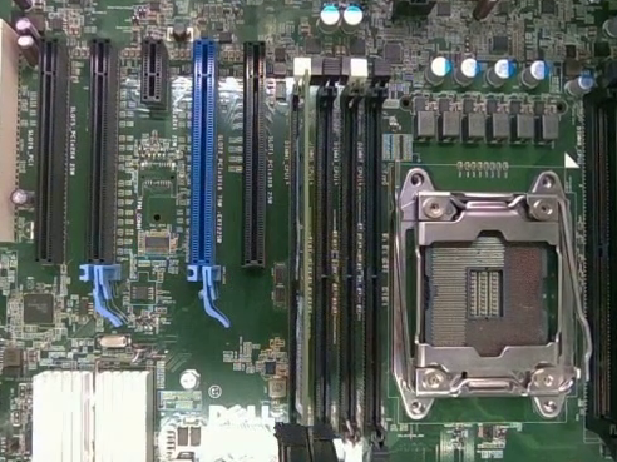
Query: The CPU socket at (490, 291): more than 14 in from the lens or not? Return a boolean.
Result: False
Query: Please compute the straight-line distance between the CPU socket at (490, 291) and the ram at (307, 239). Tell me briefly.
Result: Straight line: 3.1 in.
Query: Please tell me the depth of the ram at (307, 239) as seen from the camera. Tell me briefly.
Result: Close to 8.0 in.
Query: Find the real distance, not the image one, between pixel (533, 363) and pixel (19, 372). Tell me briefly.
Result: Looks like 8.3 in.
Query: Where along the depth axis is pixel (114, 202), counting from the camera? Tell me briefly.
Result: 7.9 in or so.
